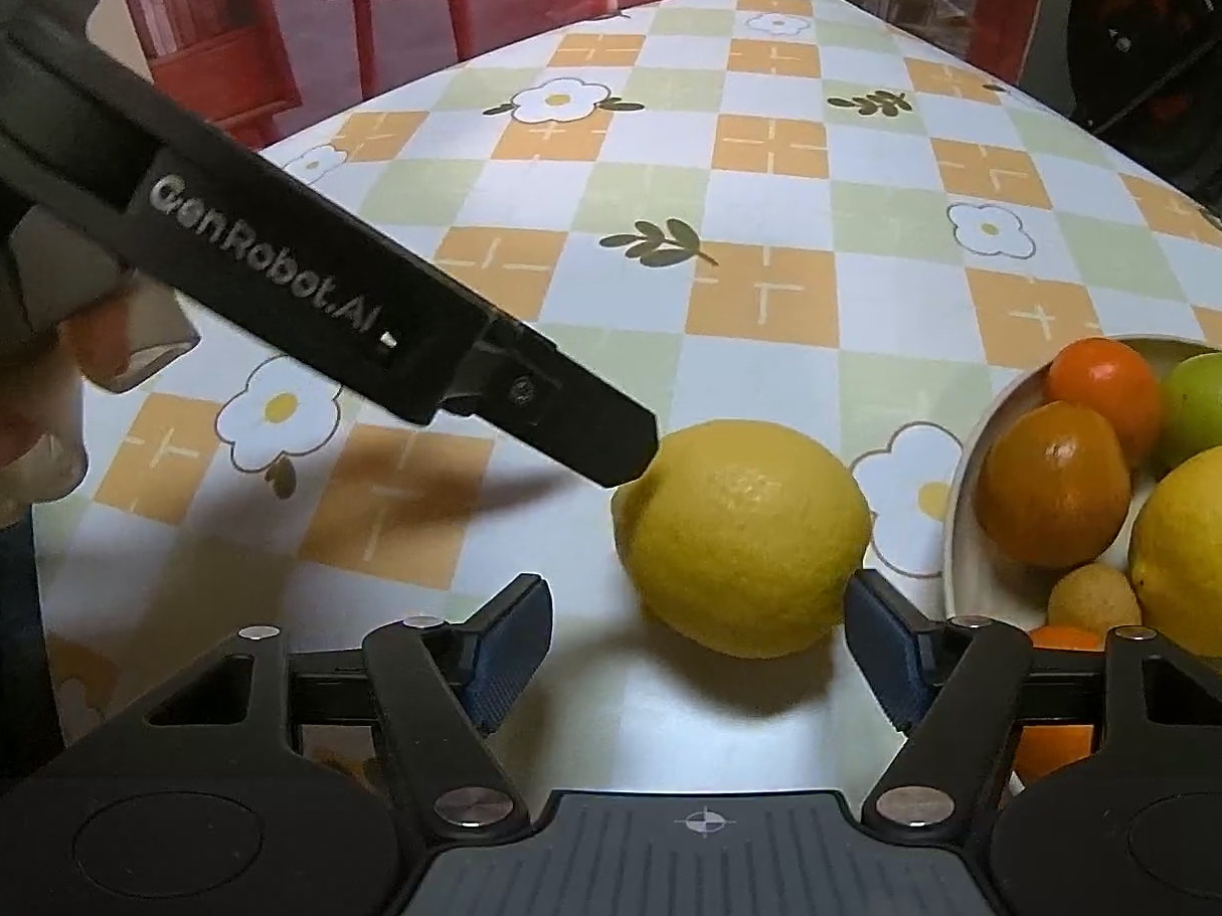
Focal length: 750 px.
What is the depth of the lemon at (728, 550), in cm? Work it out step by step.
Real span ~ 5.3 cm
Edges: (695, 640), (776, 425)
Apparent span = sqrt((776 - 695)**2 + (640 - 425)**2) = 230 px
Distance = focal length * real span / apparent span = 750 * 5.3 / 230 = 17.3 cm
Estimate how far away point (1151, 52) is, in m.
0.94
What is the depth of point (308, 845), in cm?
4.8
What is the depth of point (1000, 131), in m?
0.37
